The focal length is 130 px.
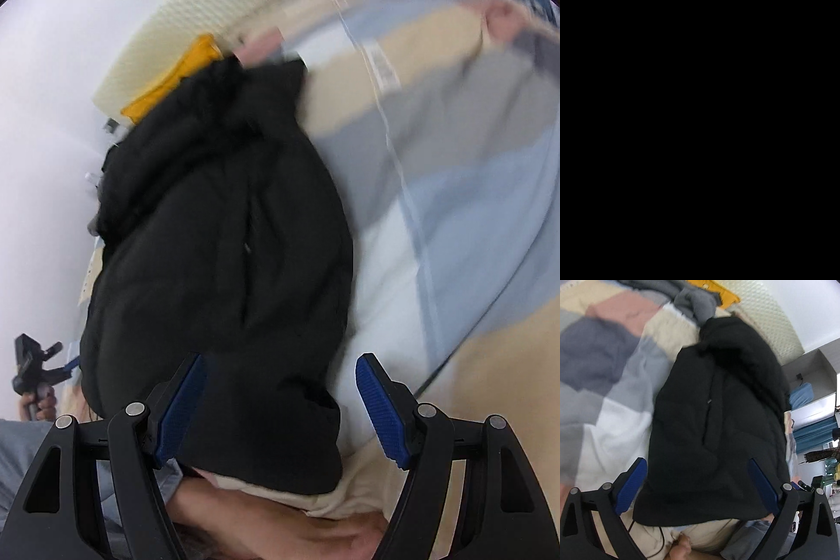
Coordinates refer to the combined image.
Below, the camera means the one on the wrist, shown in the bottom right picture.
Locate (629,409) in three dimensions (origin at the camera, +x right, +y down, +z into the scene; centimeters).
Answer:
(-9.4, -1.5, 16.0)

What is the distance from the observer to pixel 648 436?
6.51 inches

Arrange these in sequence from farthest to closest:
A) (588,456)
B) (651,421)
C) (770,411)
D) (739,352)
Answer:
(770,411)
(739,352)
(651,421)
(588,456)

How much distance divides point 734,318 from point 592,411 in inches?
16.16

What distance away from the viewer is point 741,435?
20.8cm

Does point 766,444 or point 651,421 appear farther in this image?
point 766,444

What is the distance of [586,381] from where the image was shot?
5.13 inches

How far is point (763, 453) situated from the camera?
23.3 centimetres

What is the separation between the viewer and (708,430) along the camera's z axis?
6.92 inches

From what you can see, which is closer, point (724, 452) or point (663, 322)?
point (724, 452)

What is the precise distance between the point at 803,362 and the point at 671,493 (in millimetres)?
1932

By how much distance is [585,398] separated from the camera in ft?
0.406

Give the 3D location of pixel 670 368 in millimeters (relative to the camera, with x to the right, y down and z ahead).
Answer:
(-57, -101, 240)

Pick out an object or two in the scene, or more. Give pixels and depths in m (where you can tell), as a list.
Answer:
- thin dark cable (663,538)
- black puffer jacket (716,420): 0.190 m
- patchwork duvet (580,387)
- quilted headboard (769,321): 0.886 m

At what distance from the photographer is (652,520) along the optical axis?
4.57 inches

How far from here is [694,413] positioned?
0.170 m

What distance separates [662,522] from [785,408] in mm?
549

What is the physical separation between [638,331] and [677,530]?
0.360 m
